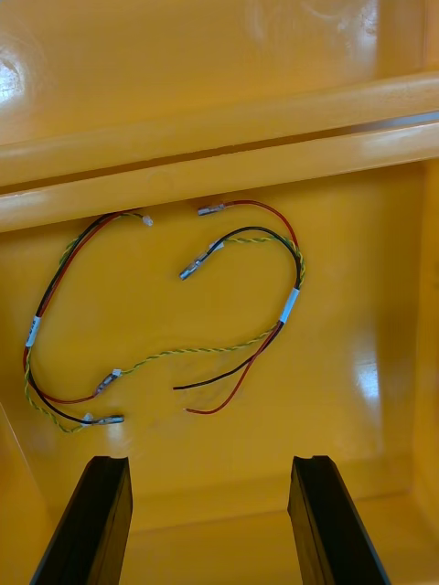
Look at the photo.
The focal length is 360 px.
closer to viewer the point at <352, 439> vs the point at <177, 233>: the point at <177, 233>
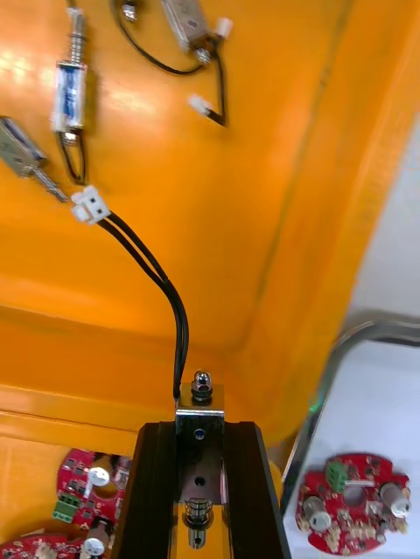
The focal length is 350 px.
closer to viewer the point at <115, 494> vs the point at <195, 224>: the point at <195, 224>
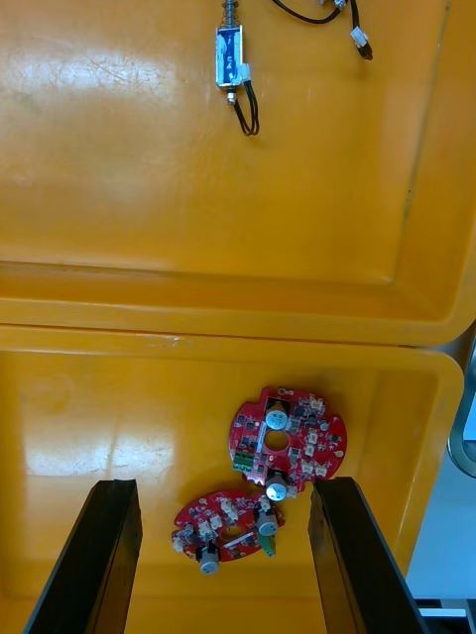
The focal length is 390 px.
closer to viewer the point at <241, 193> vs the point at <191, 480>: the point at <241, 193>
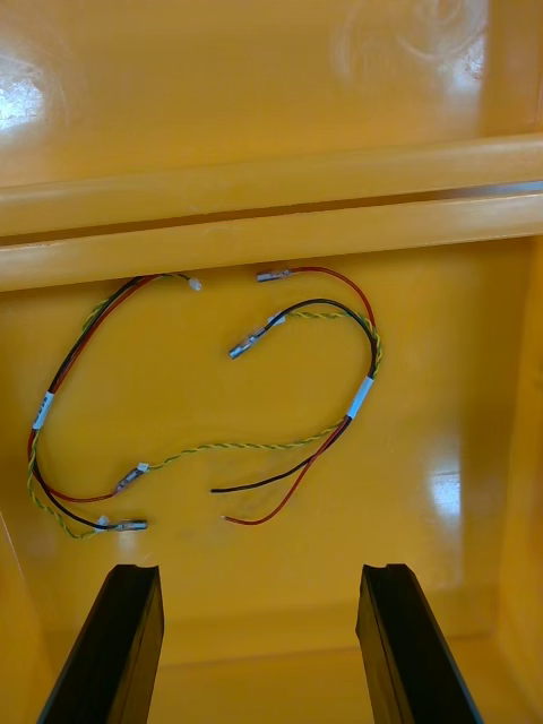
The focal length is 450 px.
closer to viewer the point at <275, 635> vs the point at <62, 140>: the point at <62, 140>
